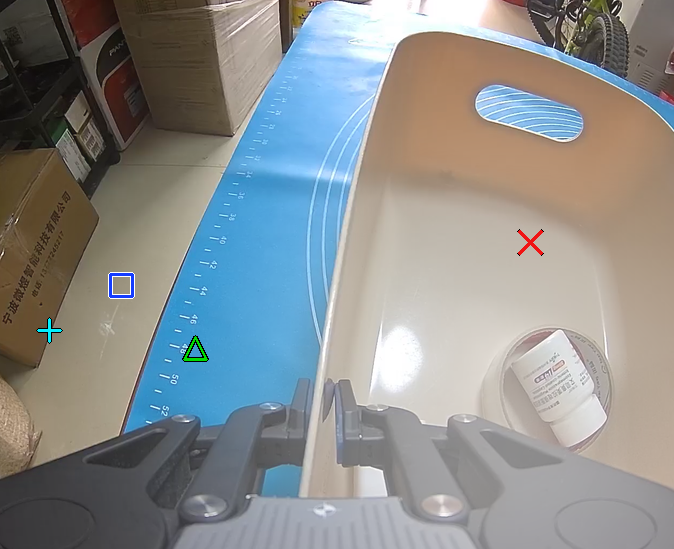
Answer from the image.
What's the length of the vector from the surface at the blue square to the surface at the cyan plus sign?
About 18.9 cm.
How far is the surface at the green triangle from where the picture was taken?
The camera is 22.4 cm from the surface at the green triangle.
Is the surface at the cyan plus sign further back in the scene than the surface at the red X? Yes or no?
Yes.
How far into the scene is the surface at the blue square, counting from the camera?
Looks like 73.5 cm.
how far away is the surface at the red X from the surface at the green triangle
Close to 23.6 cm.
